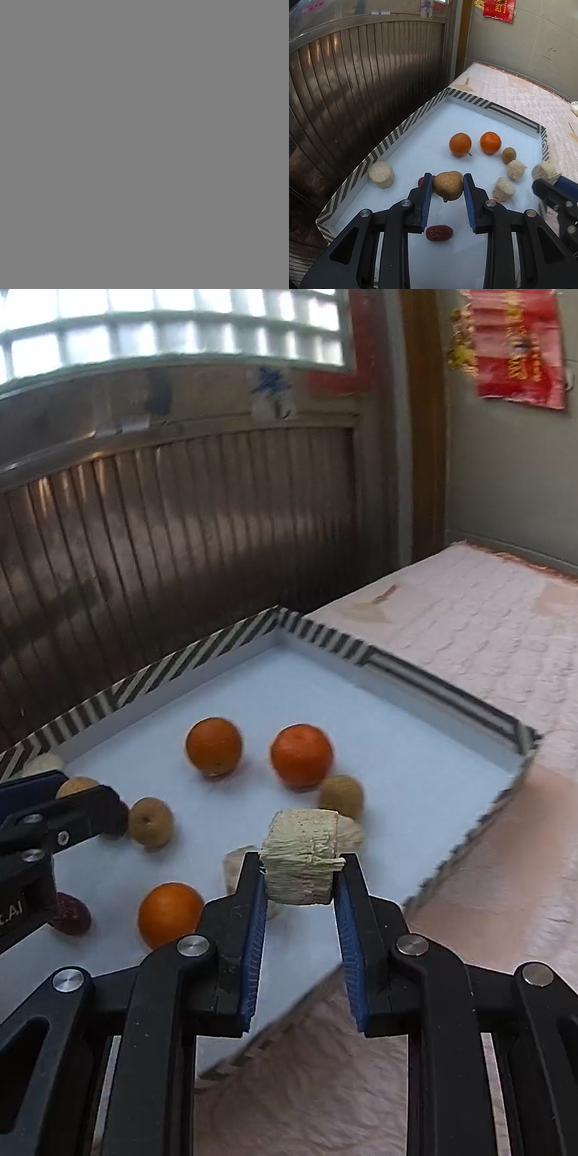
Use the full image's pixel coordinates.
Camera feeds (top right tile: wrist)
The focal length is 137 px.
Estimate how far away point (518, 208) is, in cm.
15.4
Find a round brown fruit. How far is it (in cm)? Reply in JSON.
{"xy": [448, 185], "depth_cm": 10.9}
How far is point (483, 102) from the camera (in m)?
0.26
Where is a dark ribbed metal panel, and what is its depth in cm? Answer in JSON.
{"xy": [349, 88], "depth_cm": 20.9}
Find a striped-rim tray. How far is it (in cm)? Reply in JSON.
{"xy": [395, 135], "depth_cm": 18.3}
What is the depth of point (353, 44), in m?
0.16
